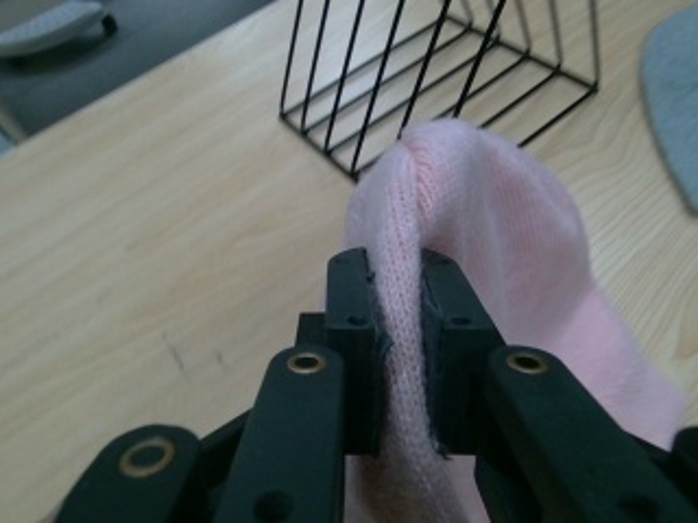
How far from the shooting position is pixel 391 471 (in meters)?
0.086

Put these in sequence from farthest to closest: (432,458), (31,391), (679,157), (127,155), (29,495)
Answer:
(127,155) > (679,157) > (31,391) > (29,495) > (432,458)

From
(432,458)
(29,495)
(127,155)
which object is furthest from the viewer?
(127,155)

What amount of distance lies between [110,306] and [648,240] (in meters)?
0.338

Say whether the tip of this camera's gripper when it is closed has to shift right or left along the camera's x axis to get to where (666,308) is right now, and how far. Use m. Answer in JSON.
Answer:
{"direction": "right", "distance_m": 0.166}

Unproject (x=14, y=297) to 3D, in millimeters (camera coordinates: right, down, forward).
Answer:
(-230, 25, 319)

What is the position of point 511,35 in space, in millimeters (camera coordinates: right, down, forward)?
(140, -195, 409)

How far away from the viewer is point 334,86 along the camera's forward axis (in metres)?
0.401

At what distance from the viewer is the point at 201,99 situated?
1.361 feet

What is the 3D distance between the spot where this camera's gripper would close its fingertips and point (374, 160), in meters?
0.247

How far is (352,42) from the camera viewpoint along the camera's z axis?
36.1 cm

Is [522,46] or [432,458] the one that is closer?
[432,458]

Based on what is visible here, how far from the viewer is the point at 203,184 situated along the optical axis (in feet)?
1.167

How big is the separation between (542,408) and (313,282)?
24.0cm

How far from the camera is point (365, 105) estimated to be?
0.382 metres

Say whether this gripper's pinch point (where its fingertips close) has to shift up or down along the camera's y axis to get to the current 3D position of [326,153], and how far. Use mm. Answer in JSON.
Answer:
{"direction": "up", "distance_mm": 88}

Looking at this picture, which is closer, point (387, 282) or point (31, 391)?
point (387, 282)

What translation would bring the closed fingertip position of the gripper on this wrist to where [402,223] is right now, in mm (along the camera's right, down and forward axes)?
(3, -15, -15)

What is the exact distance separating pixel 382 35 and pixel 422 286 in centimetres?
39.9

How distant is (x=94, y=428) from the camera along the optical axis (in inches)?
10.30

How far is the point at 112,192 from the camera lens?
1.192 feet

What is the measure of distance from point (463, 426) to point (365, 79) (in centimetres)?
36.7

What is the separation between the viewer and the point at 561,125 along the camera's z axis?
0.344 metres

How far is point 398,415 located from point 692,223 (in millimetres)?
288

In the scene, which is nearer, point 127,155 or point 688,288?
point 688,288

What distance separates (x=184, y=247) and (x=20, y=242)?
0.133 m

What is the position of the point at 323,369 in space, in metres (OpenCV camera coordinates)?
(-0.004, 0.016, 0.069)
